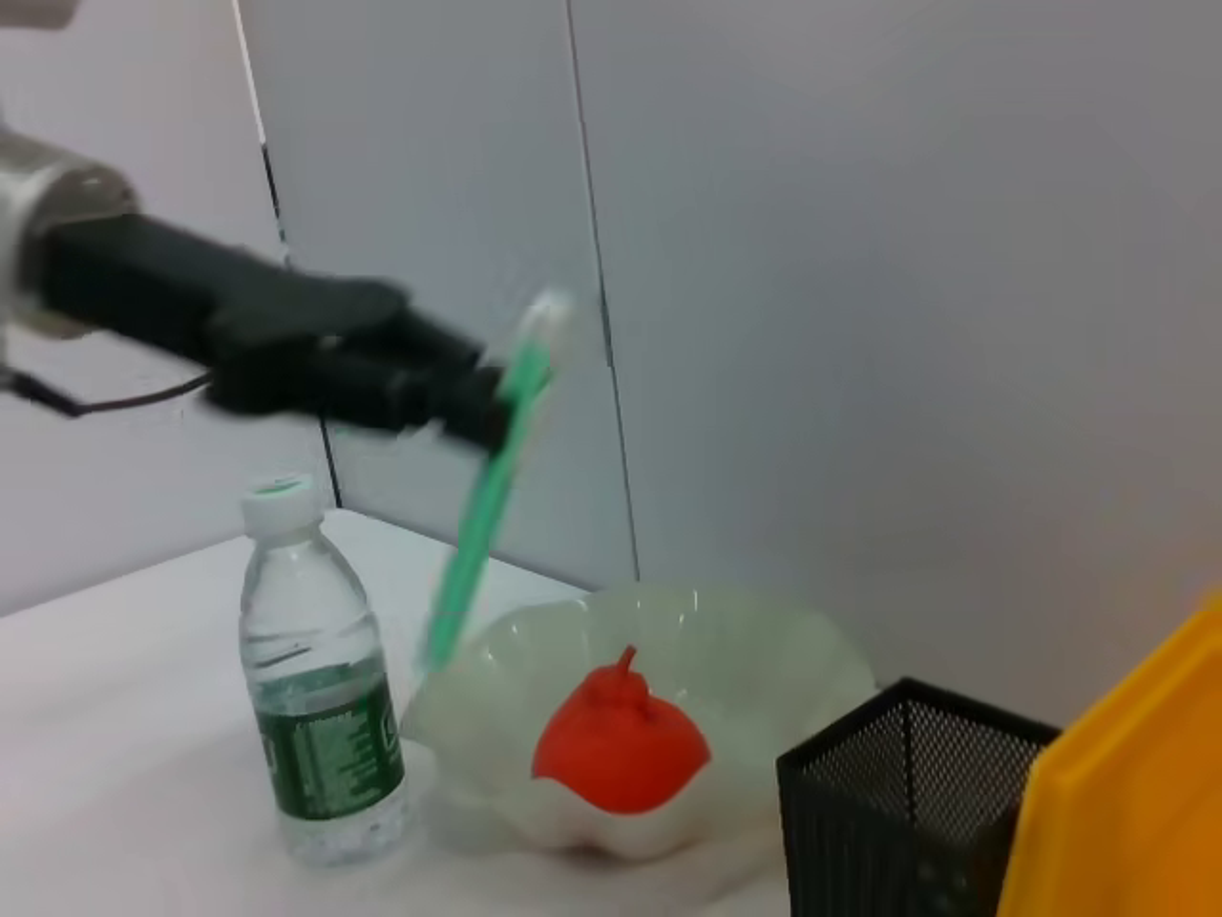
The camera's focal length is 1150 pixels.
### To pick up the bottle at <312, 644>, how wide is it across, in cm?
Around 5.7 centimeters across.

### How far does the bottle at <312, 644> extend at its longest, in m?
I'd guess 0.177 meters.

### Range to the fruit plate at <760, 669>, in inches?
23.8 inches or so.

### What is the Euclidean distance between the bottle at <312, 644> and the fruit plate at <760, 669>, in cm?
Somewhere around 23.2 centimeters.

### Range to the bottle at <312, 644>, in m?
Its depth is about 0.503 meters.

